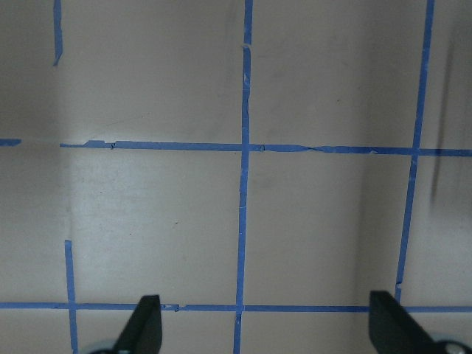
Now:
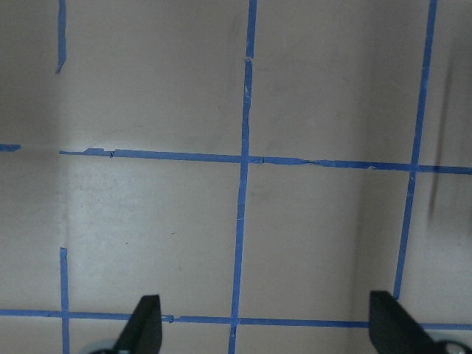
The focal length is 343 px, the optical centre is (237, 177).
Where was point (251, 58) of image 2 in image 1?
[249, 45]
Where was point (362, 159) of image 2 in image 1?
[363, 144]
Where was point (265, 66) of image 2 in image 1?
[264, 52]
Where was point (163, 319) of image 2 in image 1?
[168, 309]
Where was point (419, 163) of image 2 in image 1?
[420, 146]
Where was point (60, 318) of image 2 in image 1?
[67, 310]
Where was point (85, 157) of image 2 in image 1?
[86, 149]
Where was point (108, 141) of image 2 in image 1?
[108, 133]
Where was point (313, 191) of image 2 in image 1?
[314, 177]
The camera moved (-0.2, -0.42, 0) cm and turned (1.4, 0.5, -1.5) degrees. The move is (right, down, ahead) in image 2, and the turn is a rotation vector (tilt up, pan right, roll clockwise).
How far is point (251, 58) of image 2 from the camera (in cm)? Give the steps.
Same point in image 1: (249, 45)
Lens distortion: small
With the camera's turn undone = (249, 45) rotated by (-1.4, -0.5, 1.5) degrees = (249, 55)
Parallax in y = 55 − 58 = -3 px, too small to triangulate
Depth by eye ≈ 45.2 cm
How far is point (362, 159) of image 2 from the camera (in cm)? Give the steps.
Same point in image 1: (363, 144)
Lens distortion: small
With the camera's turn undone = (363, 144) rotated by (-1.4, -0.5, 1.5) degrees = (360, 156)
Parallax in y = 156 − 159 = -3 px, too small to triangulate
Depth by eye ≈ 47.6 cm
